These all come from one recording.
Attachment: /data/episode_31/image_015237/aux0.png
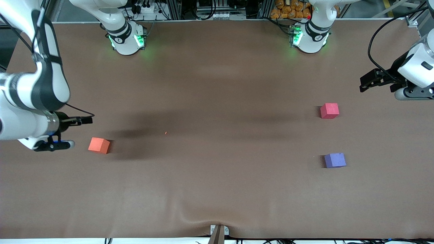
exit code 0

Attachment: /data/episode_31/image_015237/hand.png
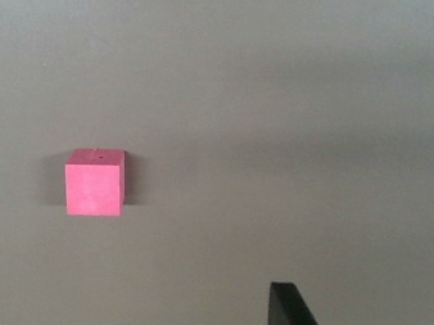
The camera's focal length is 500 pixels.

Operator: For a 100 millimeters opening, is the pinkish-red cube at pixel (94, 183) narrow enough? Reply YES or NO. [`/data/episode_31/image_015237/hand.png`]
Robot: YES
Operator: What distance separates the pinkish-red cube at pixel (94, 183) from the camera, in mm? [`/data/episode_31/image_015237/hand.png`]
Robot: About 544 millimeters from the camera.
